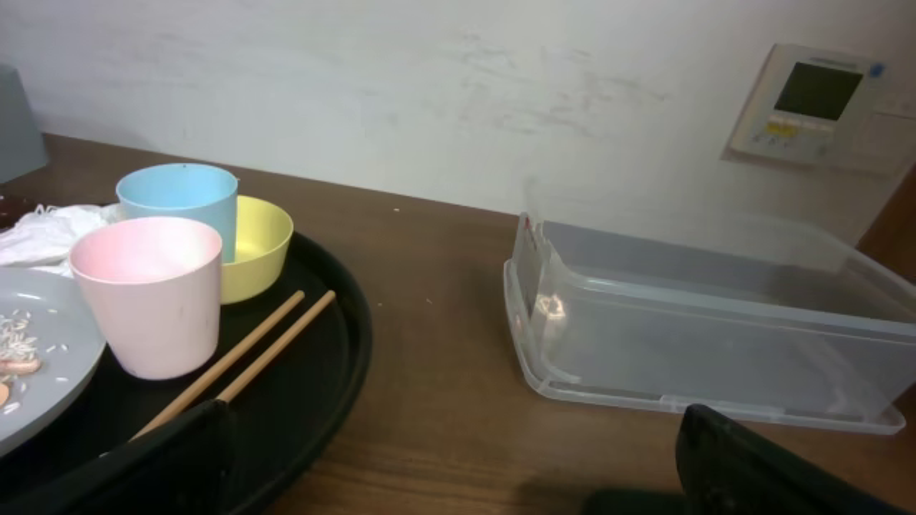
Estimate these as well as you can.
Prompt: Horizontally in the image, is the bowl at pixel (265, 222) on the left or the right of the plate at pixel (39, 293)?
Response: Right.

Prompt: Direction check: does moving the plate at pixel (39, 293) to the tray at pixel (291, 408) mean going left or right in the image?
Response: Right.

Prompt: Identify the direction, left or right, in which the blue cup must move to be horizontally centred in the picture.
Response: Right.

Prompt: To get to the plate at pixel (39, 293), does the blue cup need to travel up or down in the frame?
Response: Down.

